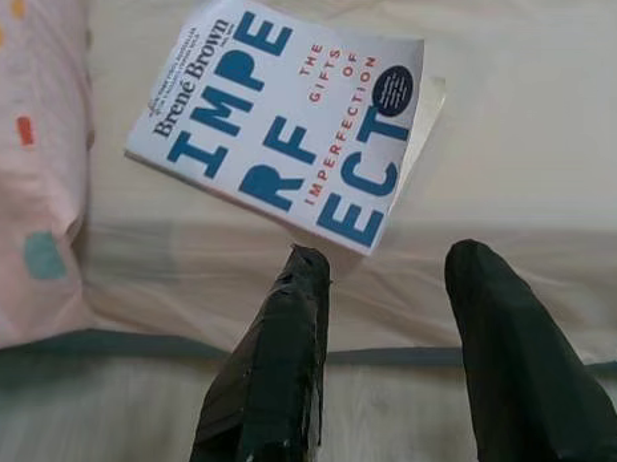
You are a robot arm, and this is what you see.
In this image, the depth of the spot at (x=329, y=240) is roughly 367 mm.
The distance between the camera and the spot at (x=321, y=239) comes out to 381 mm.
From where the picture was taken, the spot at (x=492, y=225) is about 381 mm away.
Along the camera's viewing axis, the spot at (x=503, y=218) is 381 mm out.
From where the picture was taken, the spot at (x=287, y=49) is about 406 mm away.
